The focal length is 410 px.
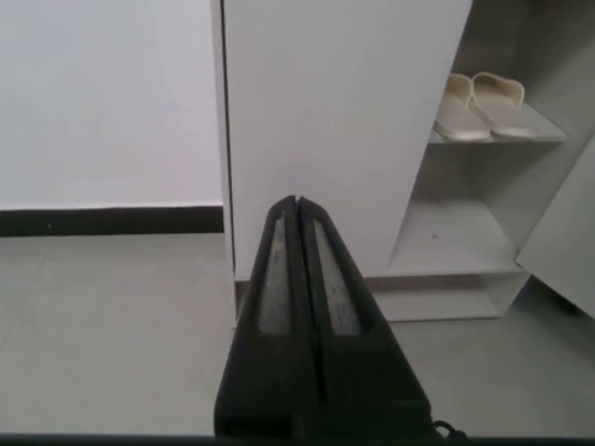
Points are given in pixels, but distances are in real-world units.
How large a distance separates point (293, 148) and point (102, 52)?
1.332ft

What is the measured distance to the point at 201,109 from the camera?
2.424ft

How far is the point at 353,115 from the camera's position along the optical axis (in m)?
0.49

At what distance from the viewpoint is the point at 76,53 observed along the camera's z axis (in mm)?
650

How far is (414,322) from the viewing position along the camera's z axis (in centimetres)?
82.0

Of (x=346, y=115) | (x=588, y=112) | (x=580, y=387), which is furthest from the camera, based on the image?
(x=580, y=387)

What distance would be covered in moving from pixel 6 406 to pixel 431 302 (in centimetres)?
78.5

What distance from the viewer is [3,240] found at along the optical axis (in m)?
0.83

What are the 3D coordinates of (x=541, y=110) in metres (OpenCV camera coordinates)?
(0.393, -0.182, 0.684)

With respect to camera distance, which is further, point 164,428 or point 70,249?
point 70,249

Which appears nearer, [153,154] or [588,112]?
[588,112]

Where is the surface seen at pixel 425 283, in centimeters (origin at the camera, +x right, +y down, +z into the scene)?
(25.6, 12.2, 83.6)

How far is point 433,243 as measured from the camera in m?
0.76

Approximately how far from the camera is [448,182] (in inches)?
34.64

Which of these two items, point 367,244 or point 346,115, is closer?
point 346,115

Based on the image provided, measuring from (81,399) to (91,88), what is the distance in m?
0.54

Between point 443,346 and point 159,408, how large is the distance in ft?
1.73

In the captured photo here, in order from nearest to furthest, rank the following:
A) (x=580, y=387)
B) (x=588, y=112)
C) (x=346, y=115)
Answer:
(x=346, y=115) < (x=588, y=112) < (x=580, y=387)

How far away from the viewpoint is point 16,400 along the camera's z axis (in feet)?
2.01

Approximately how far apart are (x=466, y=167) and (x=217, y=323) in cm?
61.8

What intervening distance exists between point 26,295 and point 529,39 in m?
1.03

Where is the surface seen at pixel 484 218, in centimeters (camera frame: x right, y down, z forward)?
(35.8, -0.8, 80.9)

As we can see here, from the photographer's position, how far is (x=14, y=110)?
0.69 metres
